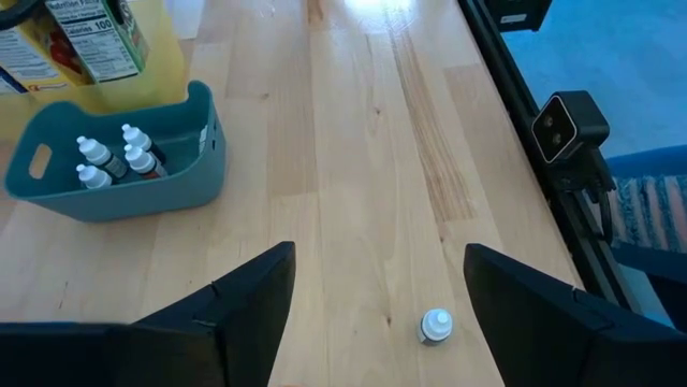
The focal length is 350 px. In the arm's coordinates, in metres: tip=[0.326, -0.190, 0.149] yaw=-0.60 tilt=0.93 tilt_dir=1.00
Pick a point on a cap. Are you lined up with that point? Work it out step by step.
Cap: pixel (437, 321)
Where the gripper would land if lowered straight down: (369, 347)
Error right in the picture ≈ 0.039 m
Error up in the picture ≈ 0.006 m
Picture right, in the arm's axes = (cos(yaw), sin(yaw)) = (cos(-0.60), sin(-0.60)) = (0.825, -0.565)
Picture up, in the arm's axes = (-sin(yaw), cos(yaw)) = (0.565, 0.825)
Move = error right × picture right + error up × picture up = 0.039 × (0.825, -0.565) + 0.006 × (0.565, 0.825) = (0.036, -0.017) m
New position = tip + move = (0.326, -0.190) + (0.036, -0.017) = (0.362, -0.207) m
Distance to move = √(0.036² + (-0.017)²) = 0.040 m
Lined up (within 0.02 m)? 0.040 ≥ 0.02, so no
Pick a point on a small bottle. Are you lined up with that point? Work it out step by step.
Small bottle: pixel (97, 152)
Where the gripper would land if lowered straight down: (369, 347)
Error right in the picture ≈ -0.228 m
Error up in the picture ≈ 0.148 m
Picture right, in the arm's axes = (cos(yaw), sin(yaw)) = (cos(-0.60), sin(-0.60)) = (0.825, -0.565)
Picture up, in the arm's axes = (-sin(yaw), cos(yaw)) = (0.565, 0.825)
Move = error right × picture right + error up × picture up = -0.228 × (0.825, -0.565) + 0.148 × (0.565, 0.825) = (-0.104, 0.251) m
New position = tip + move = (0.326, -0.190) + (-0.104, 0.251) = (0.222, 0.061) m
Distance to move = √((-0.104)² + 0.251²) = 0.272 m
Lined up (within 0.02 m)? 0.272 ≥ 0.02, so no
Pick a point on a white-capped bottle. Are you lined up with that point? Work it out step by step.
White-capped bottle: pixel (93, 177)
Where the gripper would land if lowered straight down: (369, 347)
Error right in the picture ≈ -0.219 m
Error up in the picture ≈ 0.119 m
Picture right, in the arm's axes = (cos(yaw), sin(yaw)) = (cos(-0.60), sin(-0.60)) = (0.825, -0.565)
Picture up, in the arm's axes = (-sin(yaw), cos(yaw)) = (0.565, 0.825)
Move = error right × picture right + error up × picture up = -0.219 × (0.825, -0.565) + 0.119 × (0.565, 0.825) = (-0.113, 0.222) m
New position = tip + move = (0.326, -0.190) + (-0.113, 0.222) = (0.213, 0.032) m
Distance to move = √((-0.113)² + 0.222²) = 0.249 m
Lined up (within 0.02 m)? 0.249 ≥ 0.02, so no
